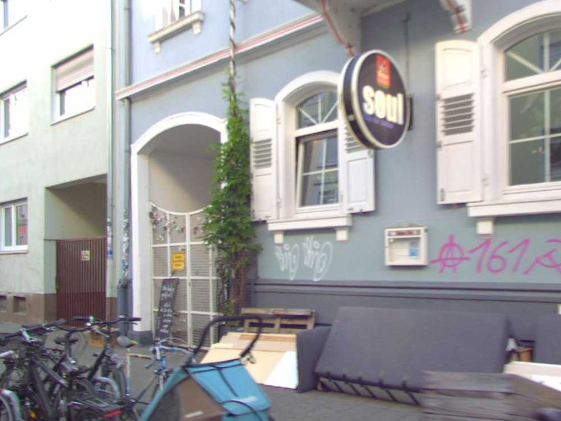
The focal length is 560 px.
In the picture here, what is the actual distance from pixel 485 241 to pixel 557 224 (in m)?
0.75

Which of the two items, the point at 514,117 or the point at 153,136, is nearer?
the point at 514,117

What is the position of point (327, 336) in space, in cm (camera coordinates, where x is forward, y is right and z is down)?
(610, 52, 135)

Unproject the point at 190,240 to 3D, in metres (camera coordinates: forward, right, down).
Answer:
(9.77, -1.52, 0.51)

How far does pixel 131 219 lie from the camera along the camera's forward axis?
10565 mm

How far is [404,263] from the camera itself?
630 cm

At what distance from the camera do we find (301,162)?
8.04 m

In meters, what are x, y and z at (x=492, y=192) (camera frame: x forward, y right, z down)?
(5.67, 2.18, -0.19)

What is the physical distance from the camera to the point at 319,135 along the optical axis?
25.8 feet

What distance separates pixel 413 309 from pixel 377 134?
181cm

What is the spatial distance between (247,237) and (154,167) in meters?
3.64

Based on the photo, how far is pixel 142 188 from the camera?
10.6 metres

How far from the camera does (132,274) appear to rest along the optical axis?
10.5 meters

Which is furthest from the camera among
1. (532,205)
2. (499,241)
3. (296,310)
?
(296,310)

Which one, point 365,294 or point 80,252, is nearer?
point 365,294

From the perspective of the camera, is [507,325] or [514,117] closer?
[507,325]

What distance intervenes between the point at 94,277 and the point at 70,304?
1365 millimetres

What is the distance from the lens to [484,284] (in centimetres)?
561

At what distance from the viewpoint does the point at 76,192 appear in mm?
13963

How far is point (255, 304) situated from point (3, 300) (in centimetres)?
995

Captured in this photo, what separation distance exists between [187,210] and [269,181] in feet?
12.4

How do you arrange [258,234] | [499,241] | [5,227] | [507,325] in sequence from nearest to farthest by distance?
[507,325] → [499,241] → [258,234] → [5,227]

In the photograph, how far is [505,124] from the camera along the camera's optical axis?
580 centimetres
